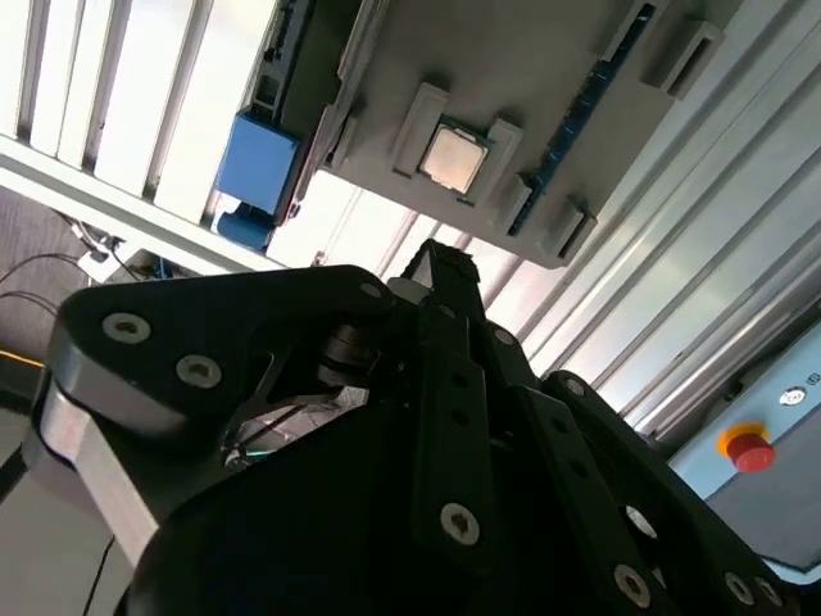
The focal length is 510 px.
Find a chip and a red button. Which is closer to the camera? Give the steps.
Chip: at (453, 157), depth: about 29.9 cm
Red button: at (748, 451), depth: about 36.5 cm
Comparison: 29.9 < 36.5
Answer: chip
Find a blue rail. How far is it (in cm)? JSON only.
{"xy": [257, 167], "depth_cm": 16.2}
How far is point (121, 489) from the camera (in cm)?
6.5
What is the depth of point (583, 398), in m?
0.116
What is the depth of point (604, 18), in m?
0.266
